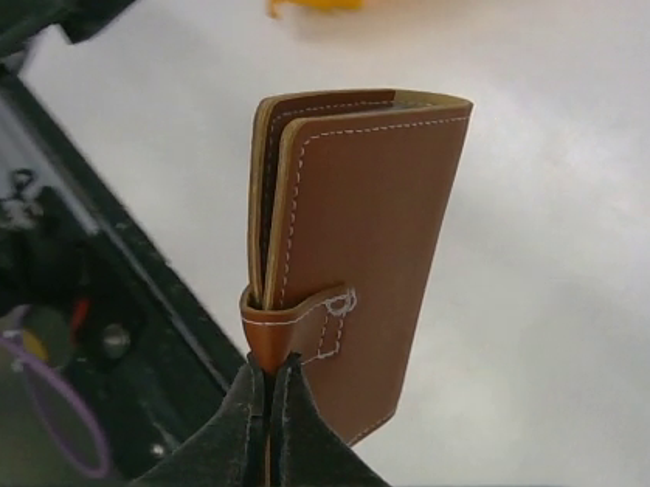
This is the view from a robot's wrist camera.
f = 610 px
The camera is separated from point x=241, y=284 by 0.452 metres.
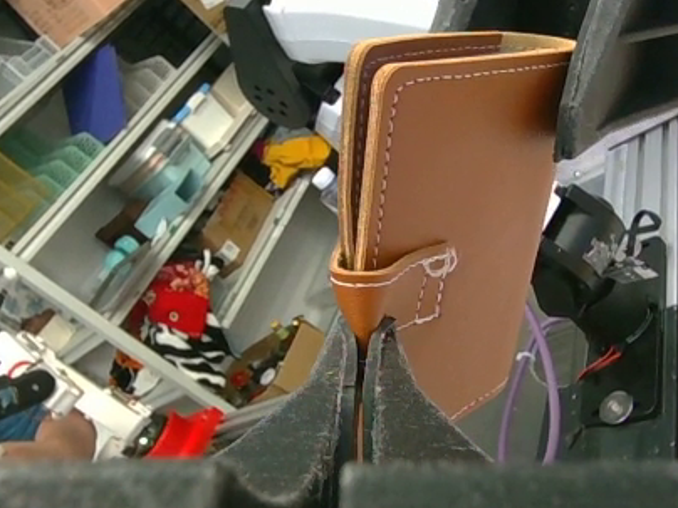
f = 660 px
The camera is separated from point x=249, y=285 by 2.684 metres.
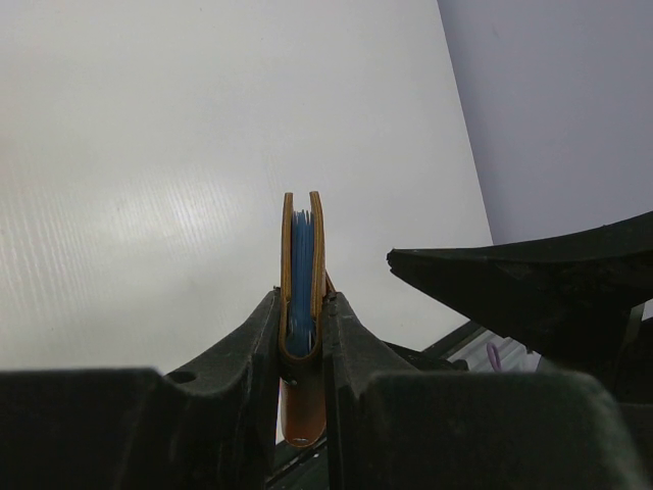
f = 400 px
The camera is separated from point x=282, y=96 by 0.463 metres.
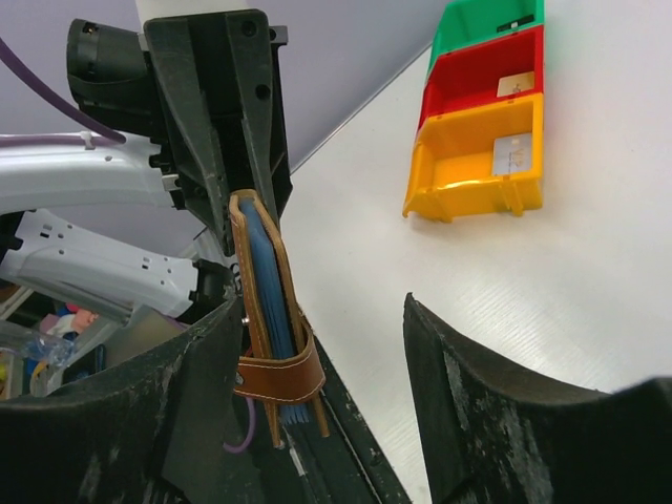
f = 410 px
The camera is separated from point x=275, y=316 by 0.160 metres.
